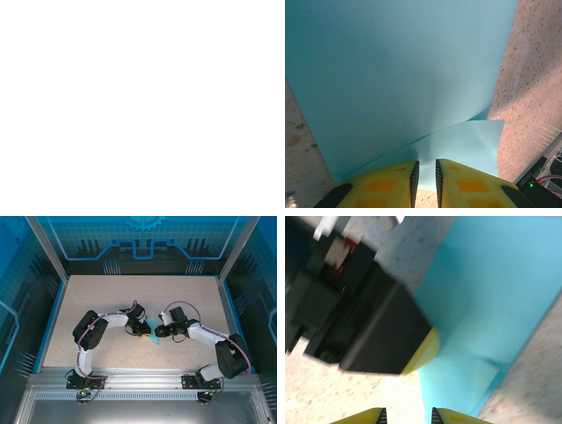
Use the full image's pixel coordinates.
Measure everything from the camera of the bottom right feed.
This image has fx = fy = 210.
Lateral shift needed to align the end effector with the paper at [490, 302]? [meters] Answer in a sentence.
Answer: The lateral move that lines the hand up with the paper at [490, 302] is 0.058 meters right.
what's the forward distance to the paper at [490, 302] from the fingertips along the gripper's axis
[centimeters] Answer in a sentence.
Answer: Depth-wise, along the approach, the paper at [490, 302] lies in front of the fingers by 7.6 centimeters.
